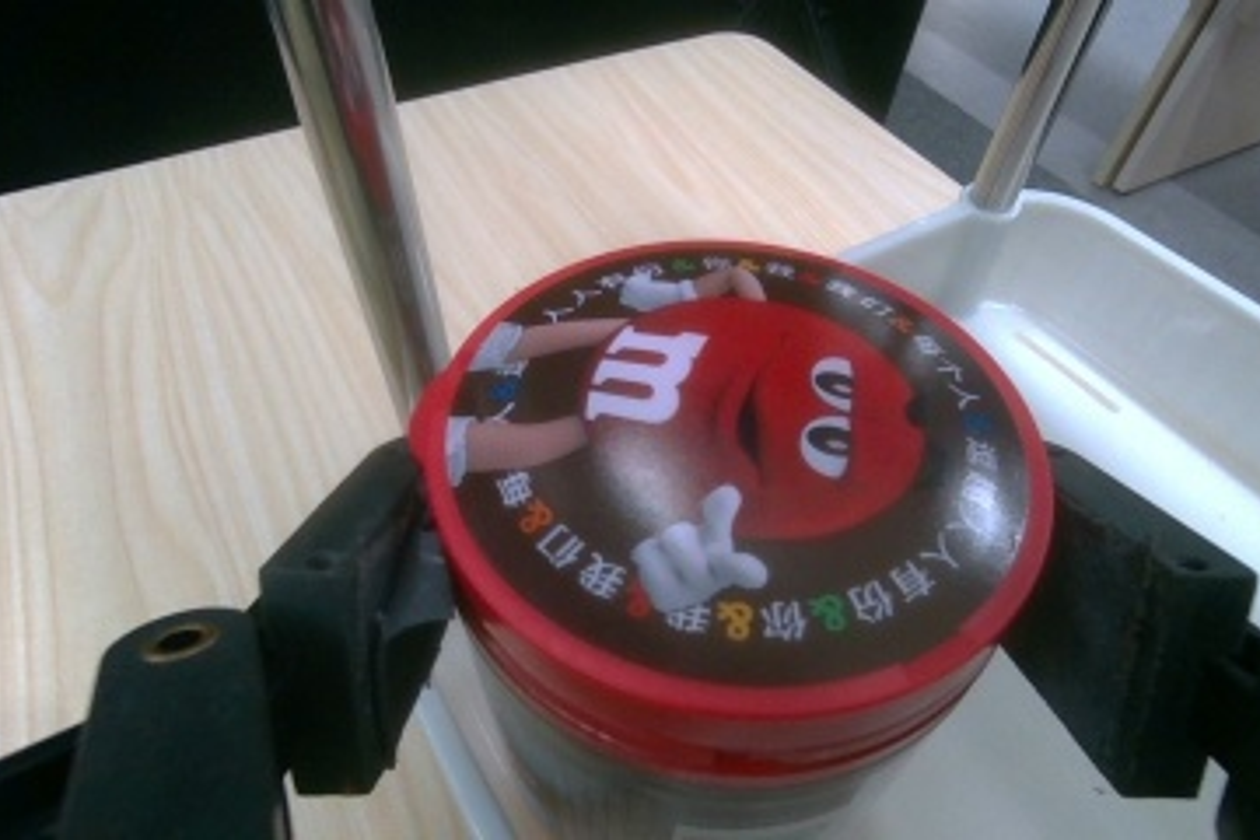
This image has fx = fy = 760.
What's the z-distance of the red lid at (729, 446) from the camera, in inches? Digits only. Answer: 3.2
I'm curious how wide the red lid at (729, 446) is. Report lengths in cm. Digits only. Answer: 6.3
